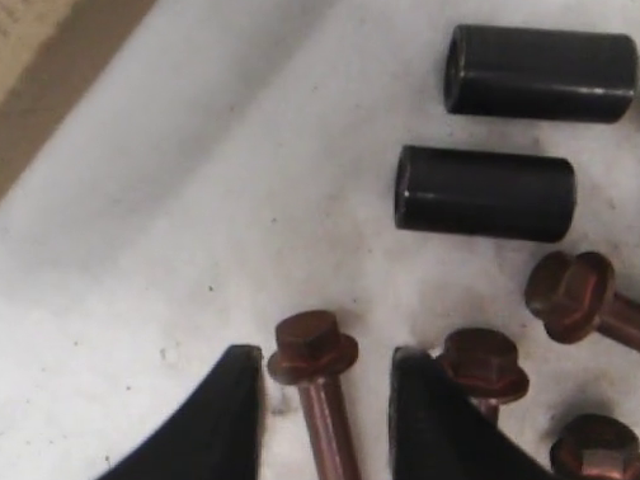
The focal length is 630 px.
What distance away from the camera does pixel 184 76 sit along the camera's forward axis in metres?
0.137

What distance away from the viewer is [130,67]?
0.448 feet

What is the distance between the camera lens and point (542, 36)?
123mm

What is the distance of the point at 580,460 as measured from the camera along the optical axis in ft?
0.458

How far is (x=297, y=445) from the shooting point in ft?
0.510

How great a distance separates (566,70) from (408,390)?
0.225 ft

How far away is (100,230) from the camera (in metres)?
0.145

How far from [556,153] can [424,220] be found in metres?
0.036

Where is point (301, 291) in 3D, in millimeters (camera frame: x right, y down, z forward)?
(-4, 12, 147)

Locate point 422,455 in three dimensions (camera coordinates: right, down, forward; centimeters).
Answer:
(1.4, 3.0, 9.1)

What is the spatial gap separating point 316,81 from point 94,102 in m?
0.050

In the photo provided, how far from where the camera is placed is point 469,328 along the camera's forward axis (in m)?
0.144

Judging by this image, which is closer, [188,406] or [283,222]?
[188,406]

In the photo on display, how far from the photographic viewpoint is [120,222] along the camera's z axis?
0.474 ft

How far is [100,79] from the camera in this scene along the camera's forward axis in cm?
13.6

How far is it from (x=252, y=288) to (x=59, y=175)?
0.051 m

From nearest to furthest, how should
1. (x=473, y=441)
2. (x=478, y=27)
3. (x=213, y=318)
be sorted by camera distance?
(x=473, y=441), (x=478, y=27), (x=213, y=318)

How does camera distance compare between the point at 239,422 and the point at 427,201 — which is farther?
the point at 427,201

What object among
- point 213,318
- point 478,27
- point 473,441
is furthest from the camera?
point 213,318

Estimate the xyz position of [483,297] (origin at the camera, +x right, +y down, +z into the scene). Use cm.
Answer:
(3.8, 1.3, 14.6)

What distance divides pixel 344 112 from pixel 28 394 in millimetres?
102

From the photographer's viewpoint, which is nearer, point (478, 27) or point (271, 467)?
point (478, 27)
